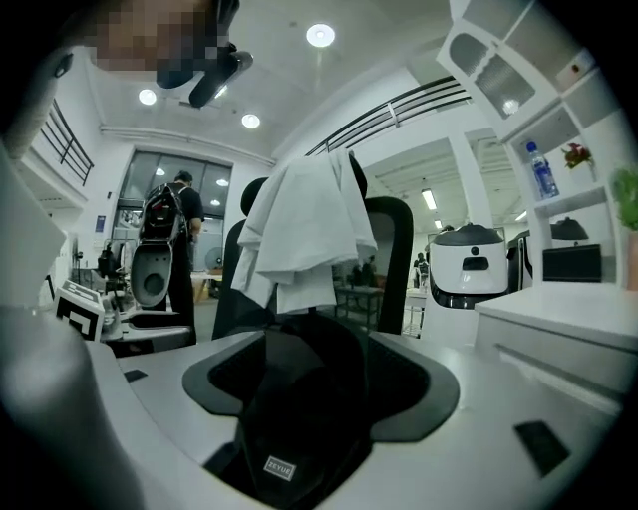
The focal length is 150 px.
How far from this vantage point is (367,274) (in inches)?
11.30

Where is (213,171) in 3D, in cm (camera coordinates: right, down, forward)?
(-318.1, -270.6, 370.2)

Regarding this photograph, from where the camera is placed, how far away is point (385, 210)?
0.322 metres

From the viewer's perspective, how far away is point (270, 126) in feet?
12.079

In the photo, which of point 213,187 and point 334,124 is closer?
point 334,124

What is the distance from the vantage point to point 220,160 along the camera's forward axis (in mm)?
3677

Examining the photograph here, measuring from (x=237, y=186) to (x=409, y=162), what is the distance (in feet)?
15.037

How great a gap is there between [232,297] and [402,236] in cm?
43.6

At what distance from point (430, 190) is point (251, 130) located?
5241 mm

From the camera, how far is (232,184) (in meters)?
3.995

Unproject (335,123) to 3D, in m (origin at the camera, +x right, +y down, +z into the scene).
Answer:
(0.419, -3.177, 2.771)

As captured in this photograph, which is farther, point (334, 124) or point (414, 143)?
point (334, 124)

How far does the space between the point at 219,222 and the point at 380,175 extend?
173.16 inches

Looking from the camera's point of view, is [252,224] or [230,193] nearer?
[252,224]

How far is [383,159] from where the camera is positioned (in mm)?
1836

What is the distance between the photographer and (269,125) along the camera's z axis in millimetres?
3643

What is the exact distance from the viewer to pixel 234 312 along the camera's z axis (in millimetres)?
344

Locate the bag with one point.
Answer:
(298, 419)
